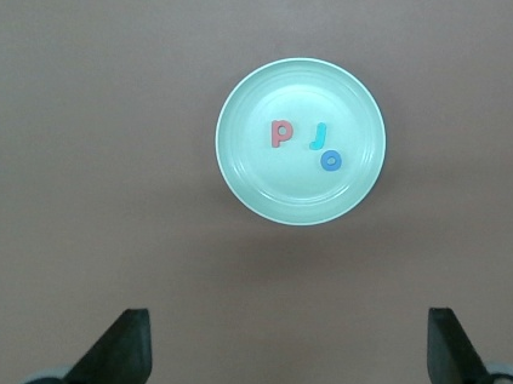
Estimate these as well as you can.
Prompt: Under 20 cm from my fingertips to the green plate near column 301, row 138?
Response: no

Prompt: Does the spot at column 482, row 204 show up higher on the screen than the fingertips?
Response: yes

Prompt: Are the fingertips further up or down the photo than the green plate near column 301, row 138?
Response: down

